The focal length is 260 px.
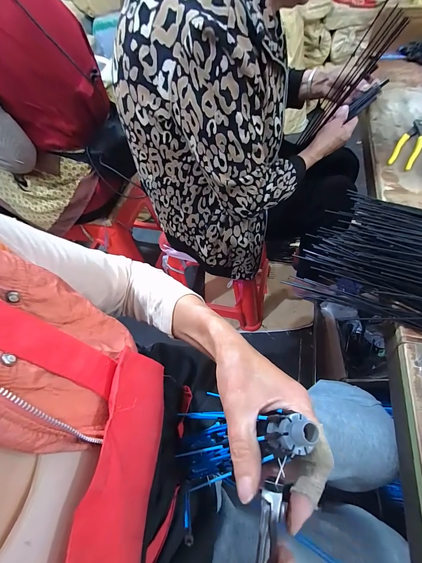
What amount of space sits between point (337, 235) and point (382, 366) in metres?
0.480

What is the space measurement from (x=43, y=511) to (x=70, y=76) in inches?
32.07

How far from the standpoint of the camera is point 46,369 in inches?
6.77

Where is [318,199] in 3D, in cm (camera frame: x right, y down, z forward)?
(29.5, -20.9, 67.9)

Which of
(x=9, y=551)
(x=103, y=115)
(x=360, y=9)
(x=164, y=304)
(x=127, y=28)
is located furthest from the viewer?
(x=360, y=9)

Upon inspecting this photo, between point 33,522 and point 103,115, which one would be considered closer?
point 33,522

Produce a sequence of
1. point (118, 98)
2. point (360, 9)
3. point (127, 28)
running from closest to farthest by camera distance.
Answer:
point (127, 28) → point (118, 98) → point (360, 9)

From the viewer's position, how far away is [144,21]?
43.4 cm

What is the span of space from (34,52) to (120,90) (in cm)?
23.7

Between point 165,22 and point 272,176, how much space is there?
0.909 feet

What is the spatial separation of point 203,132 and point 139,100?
145mm

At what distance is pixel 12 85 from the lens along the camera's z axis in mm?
616

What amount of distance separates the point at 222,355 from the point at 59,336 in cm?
12.5

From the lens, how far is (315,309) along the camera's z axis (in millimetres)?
936

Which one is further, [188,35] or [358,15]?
[358,15]

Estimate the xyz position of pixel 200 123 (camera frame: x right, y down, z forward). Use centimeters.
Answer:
(-1.0, -25.3, 45.8)

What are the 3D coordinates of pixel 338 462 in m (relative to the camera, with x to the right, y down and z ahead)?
(0.174, 0.246, 0.301)

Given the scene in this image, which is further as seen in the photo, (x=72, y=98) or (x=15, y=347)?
(x=72, y=98)

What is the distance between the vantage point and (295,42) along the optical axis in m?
1.637

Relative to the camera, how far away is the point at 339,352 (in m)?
0.822

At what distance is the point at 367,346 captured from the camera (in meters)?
0.806

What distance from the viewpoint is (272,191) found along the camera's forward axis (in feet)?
1.812

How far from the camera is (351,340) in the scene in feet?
2.732
